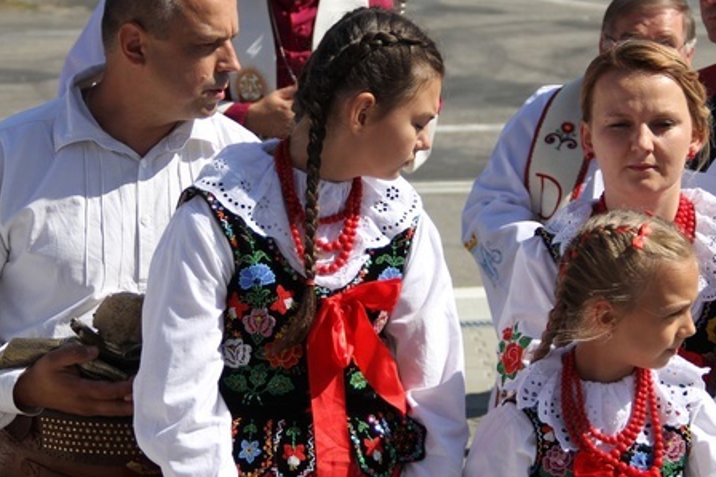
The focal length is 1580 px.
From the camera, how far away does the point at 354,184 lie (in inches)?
120

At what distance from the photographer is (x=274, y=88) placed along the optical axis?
526 cm

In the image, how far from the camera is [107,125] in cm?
352

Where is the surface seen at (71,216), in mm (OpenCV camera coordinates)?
(-611, -46, 3404)

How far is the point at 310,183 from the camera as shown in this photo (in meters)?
2.94

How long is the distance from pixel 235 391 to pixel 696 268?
900mm

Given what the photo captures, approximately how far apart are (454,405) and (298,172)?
558 millimetres

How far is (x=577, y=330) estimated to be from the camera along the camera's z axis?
2.99m

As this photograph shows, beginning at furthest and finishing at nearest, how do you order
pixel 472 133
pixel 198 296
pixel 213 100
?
1. pixel 472 133
2. pixel 213 100
3. pixel 198 296

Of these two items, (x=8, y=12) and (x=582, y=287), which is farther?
(x=8, y=12)

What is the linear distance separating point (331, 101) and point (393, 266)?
34 centimetres

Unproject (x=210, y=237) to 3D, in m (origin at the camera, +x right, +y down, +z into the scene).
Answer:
(-0.27, 0.00, 2.90)

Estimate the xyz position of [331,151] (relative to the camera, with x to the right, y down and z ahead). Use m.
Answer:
(-0.05, -0.16, 2.99)

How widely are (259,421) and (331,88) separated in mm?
641

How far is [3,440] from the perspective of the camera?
11.4ft

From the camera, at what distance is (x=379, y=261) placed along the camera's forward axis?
3043 mm

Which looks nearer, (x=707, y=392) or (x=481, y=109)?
(x=707, y=392)

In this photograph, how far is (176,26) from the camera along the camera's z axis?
333cm

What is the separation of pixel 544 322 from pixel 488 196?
53.5 inches

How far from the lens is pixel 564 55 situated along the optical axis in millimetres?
17043

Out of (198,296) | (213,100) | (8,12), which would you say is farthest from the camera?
(8,12)

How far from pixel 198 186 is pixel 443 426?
673mm
